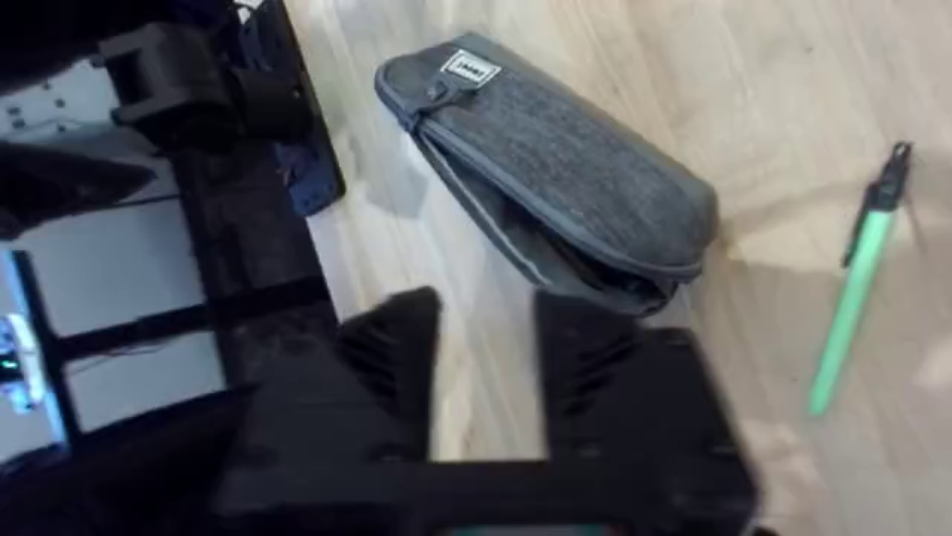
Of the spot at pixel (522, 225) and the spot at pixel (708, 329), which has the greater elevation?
the spot at pixel (522, 225)
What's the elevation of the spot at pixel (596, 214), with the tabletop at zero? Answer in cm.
8.6 centimetres
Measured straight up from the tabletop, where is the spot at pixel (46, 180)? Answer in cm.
24.9 centimetres
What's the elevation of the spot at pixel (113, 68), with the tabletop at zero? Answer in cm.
17.6 centimetres
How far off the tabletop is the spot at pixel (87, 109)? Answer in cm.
19.2 centimetres
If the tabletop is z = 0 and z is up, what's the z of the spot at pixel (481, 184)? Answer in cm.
9.1 centimetres
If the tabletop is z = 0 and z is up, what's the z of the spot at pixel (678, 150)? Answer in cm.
0.0 centimetres
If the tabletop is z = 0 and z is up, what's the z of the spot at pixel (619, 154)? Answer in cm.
4.6 centimetres
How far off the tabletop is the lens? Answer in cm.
33.1 centimetres
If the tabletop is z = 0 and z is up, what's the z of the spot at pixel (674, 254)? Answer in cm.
6.6 centimetres
